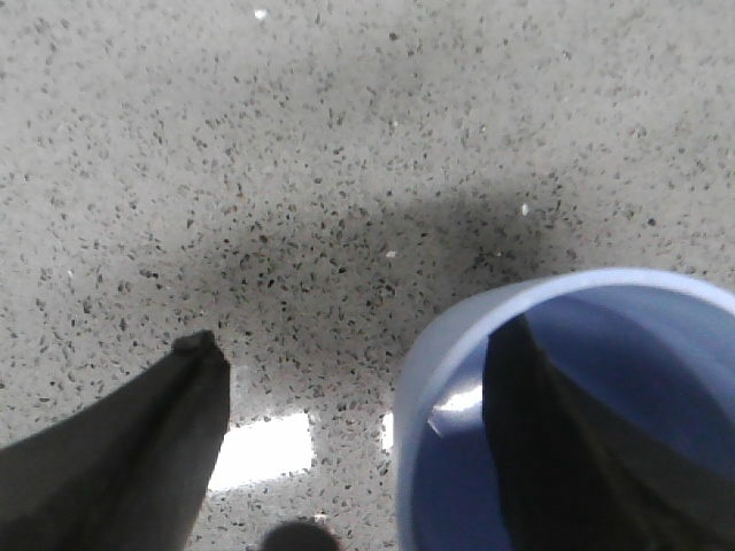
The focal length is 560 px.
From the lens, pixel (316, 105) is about 20 cm away.
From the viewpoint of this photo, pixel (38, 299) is 20 cm away.
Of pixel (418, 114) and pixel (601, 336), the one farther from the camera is pixel (418, 114).
